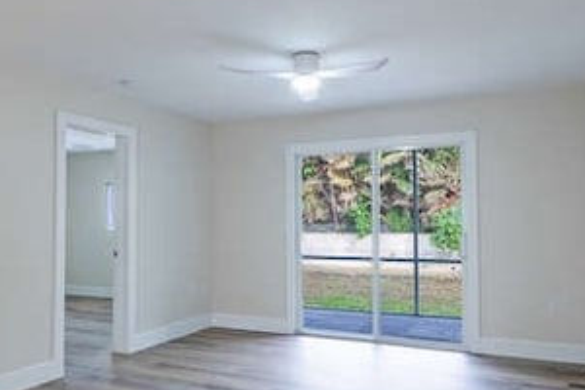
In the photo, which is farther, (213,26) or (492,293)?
(492,293)

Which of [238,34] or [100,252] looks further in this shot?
[100,252]

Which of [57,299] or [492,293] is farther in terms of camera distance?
[492,293]

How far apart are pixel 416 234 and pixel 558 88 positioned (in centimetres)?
183

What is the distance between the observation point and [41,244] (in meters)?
4.12

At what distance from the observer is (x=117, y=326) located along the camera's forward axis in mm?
5068

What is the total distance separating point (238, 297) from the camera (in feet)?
20.2

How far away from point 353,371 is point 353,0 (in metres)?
2.92

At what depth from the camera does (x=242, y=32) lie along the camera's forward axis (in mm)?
3348

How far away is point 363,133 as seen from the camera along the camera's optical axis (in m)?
5.66

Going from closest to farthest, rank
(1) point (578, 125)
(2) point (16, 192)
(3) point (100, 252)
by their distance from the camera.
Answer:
(2) point (16, 192) → (1) point (578, 125) → (3) point (100, 252)

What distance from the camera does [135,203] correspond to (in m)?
5.13

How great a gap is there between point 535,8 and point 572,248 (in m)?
2.55

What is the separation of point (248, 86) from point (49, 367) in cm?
278

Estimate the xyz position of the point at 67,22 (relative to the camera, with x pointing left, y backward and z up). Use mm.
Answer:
(1338, -3159, 1017)

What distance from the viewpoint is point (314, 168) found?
604cm

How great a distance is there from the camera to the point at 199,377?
4.25 meters

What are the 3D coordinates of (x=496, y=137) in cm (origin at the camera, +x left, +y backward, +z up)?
(-187, -517, 53)

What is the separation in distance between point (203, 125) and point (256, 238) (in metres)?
1.44

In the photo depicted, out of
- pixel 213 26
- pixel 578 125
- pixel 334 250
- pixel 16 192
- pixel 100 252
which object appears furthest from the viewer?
pixel 100 252

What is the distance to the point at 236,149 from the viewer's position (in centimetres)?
626

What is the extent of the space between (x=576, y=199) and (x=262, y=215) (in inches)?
121

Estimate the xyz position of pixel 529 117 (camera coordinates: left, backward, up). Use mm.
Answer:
(-2123, -5067, 693)
